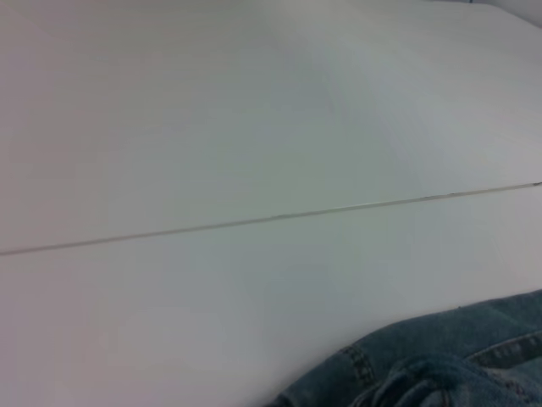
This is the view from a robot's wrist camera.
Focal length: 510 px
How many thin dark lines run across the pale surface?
There is one thin line running across it.
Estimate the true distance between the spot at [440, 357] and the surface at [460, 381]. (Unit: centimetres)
Around 2 cm
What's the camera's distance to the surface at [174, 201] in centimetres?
Around 40 cm
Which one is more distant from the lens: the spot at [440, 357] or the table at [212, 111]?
The table
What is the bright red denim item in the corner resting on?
The denim is blue, not red; it's on a white surface.
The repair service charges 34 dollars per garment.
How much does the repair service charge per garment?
It charges 34 dollars per garment.
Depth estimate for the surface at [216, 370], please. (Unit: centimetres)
Around 29 cm
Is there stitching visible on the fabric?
Yes, there is visible stitching.
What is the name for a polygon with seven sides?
A polygon with seven sides is called a heptagon.
